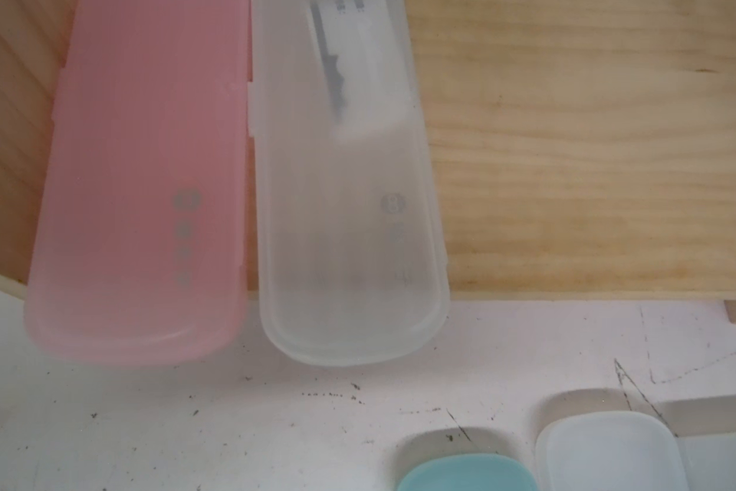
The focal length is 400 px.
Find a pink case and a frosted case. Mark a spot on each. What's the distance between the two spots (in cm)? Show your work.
Pink case: pixel (138, 268), depth ≈ 14.8 cm
Frosted case: pixel (354, 297), depth ≈ 15.3 cm
Gap across the image ≈ 8.0 cm
Depth gap = 15.3 − 14.8 = 0.5 cm
Total distance = √(gap across the image² + depth gap²) = √(8.0² + 0.5²) = 8.0 cm
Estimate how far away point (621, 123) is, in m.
0.213
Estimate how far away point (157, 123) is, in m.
0.166
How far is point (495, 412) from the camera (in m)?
0.227
